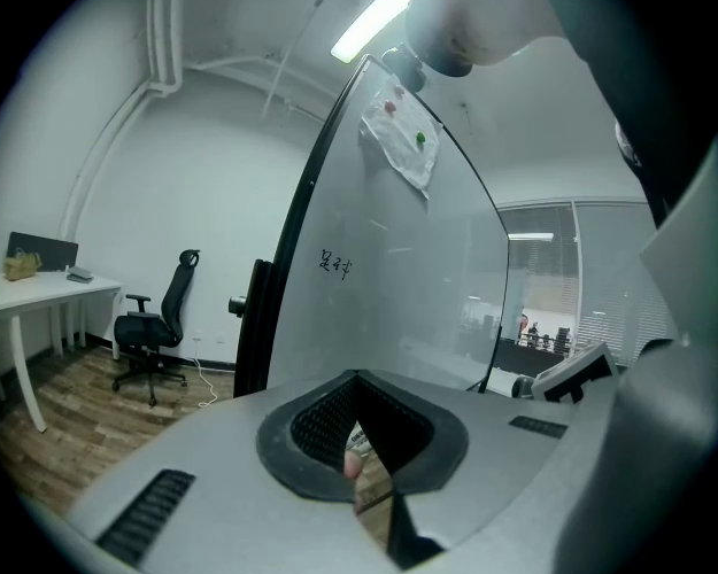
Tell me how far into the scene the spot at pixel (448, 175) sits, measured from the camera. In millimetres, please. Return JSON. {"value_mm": 387}
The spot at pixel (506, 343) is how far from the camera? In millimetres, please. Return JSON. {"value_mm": 1125}
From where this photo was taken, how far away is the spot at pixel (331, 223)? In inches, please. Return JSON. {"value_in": 8.6}
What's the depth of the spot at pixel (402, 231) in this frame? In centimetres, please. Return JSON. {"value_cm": 29.6}
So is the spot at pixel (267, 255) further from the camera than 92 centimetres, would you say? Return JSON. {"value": true}
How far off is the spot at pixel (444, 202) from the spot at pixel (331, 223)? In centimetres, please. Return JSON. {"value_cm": 31.4}
